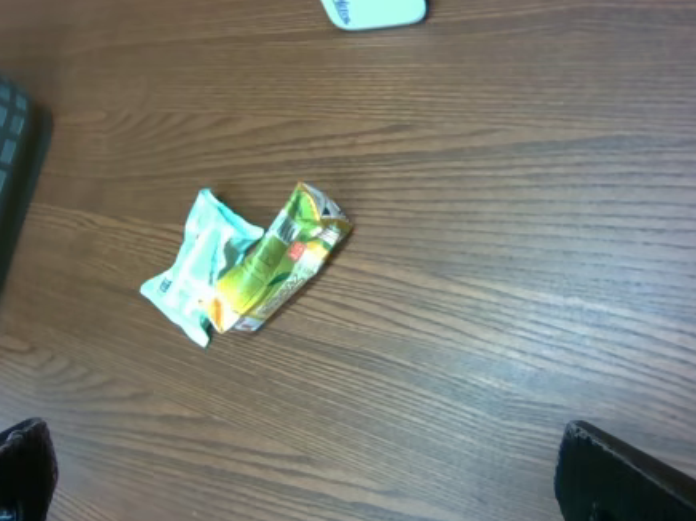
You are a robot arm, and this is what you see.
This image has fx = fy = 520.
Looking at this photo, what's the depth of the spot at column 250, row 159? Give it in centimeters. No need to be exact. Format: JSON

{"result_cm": 50}

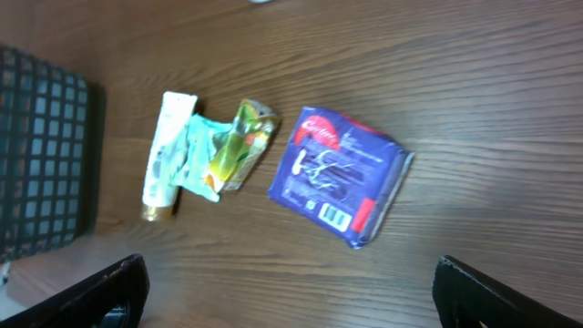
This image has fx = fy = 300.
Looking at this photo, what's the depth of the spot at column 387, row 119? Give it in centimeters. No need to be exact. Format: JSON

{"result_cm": 36}

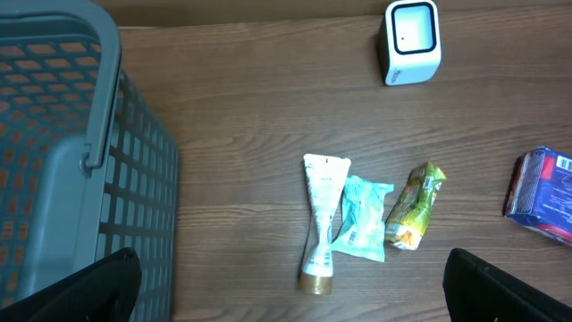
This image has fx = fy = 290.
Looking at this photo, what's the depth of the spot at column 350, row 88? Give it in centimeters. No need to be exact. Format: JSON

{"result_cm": 55}

